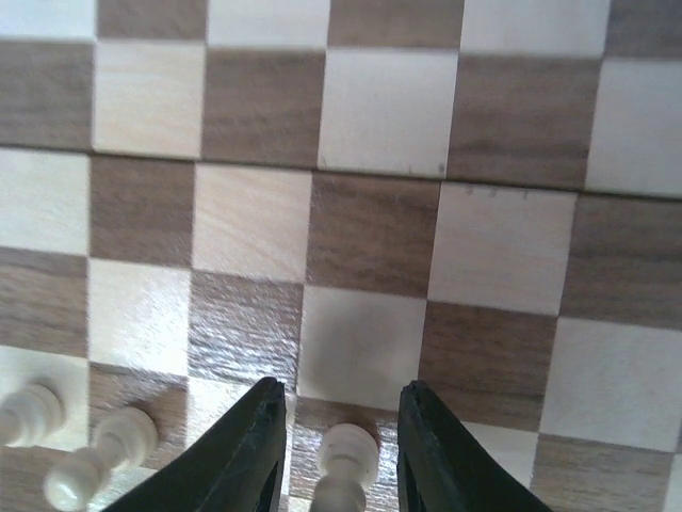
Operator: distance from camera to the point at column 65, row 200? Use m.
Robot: 0.113 metres
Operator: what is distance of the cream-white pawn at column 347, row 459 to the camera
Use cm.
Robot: 9.9 centimetres
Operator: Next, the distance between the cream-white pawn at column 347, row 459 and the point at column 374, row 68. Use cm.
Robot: 9.2 centimetres
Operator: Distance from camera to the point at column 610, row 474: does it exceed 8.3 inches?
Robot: Nope
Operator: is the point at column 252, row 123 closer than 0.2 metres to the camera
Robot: Yep
